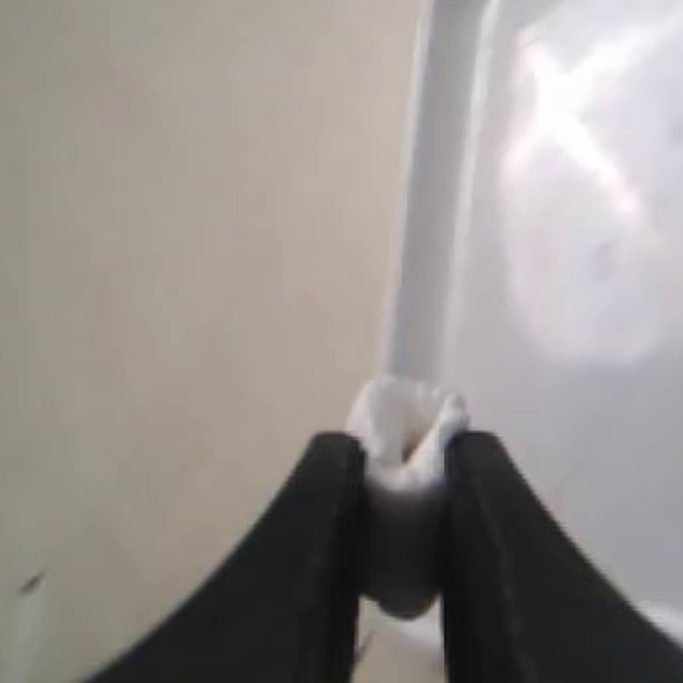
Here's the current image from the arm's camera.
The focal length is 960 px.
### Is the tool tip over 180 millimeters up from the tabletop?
No.

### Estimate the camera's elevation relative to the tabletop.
The camera is at 206 millimeters.

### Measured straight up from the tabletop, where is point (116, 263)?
Its height is 0 millimeters.

